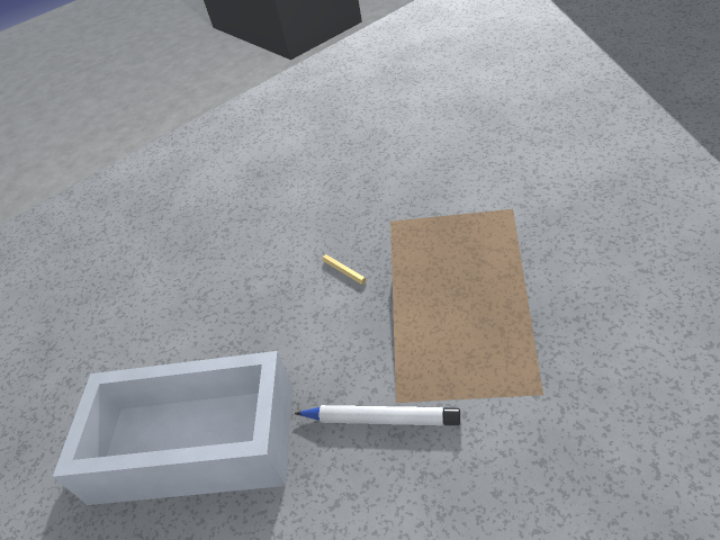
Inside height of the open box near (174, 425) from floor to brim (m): 0.03
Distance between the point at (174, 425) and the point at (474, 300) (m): 0.21
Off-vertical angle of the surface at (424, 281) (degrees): 76
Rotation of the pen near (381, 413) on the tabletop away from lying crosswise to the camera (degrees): 7
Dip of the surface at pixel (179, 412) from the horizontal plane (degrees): 0
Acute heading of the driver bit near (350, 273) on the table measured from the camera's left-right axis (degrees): 45
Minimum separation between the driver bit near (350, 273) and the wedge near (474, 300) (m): 0.02
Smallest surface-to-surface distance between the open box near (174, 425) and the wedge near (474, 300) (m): 0.07
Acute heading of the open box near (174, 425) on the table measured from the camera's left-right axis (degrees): 1
